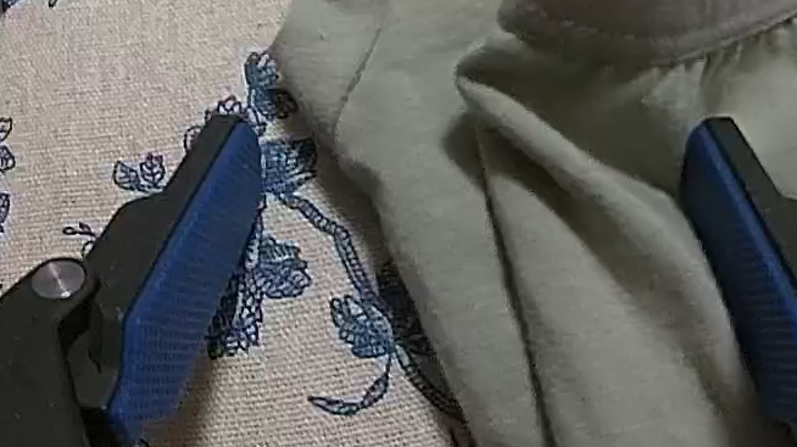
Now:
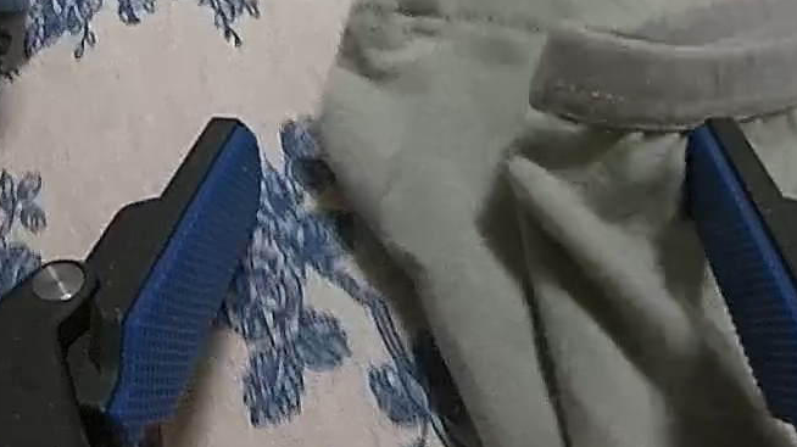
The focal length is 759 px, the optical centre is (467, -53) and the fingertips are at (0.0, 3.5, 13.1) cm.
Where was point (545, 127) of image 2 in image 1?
[511, 49]
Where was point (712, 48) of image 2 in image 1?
out of view
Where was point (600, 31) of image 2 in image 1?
out of view
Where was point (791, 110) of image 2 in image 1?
[771, 29]
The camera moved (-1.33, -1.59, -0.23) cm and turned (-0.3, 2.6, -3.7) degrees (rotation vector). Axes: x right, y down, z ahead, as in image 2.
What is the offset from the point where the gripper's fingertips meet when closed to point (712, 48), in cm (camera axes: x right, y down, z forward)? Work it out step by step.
Match in image 1: out of view, so can't triangulate
Depth ≈ 13.9 cm
Right of the camera ≈ 4.7 cm
Down from the camera ≈ 1.9 cm
Offset = (right, down, depth) - fingertips = (4.7, 1.9, 13.9) - (0.0, 3.5, 13.1) = (4.7, -1.6, 0.8) cm
Would closing now pinch that exact spot? maybe
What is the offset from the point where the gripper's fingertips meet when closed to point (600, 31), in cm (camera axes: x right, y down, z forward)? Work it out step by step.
Match in image 1: out of view, so can't triangulate
Depth ≈ 13.7 cm
Right of the camera = (x - centre x) · depth / focal length = (600 - 467) · 13.7 / 759 = 2.4 cm
Down from the camera = (y - centre y) · depth / focal length = (31 - (-53)) · 13.7 / 759 = 1.5 cm
Offset = (right, down, depth) - fingertips = (2.4, 1.5, 13.7) - (0.0, 3.5, 13.1) = (2.4, -2.0, 0.6) cm
Would closing now pinch that exact spot? maybe
